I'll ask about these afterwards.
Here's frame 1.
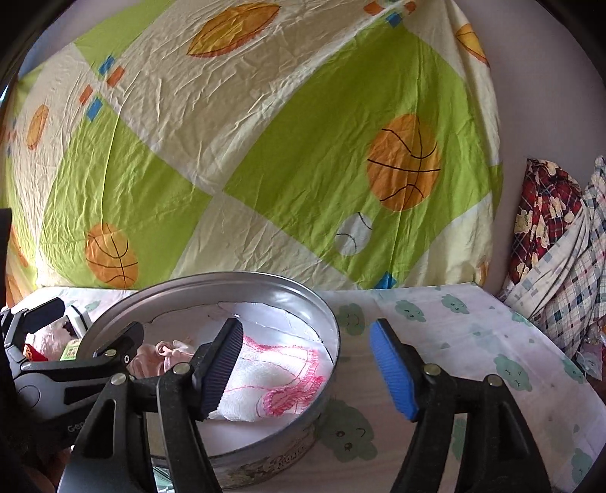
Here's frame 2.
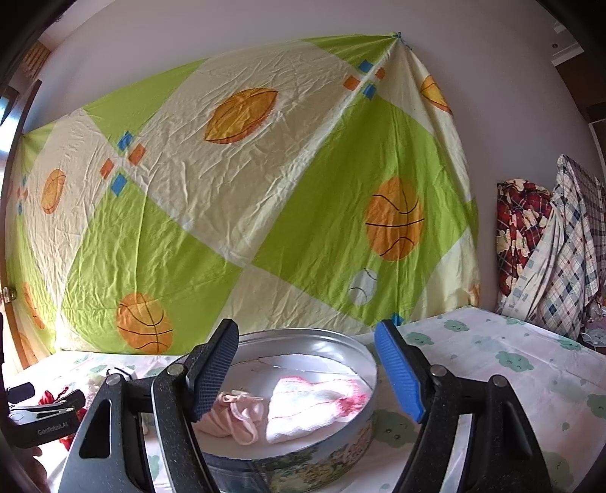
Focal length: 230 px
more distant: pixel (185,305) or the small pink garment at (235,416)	pixel (185,305)
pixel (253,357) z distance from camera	37.3 centimeters
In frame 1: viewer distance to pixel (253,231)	36.8 centimeters
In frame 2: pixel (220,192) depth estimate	38.2 centimeters
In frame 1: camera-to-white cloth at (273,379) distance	16.4 centimeters
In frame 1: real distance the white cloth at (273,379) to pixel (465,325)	28.3 centimeters
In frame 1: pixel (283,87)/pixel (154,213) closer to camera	pixel (283,87)
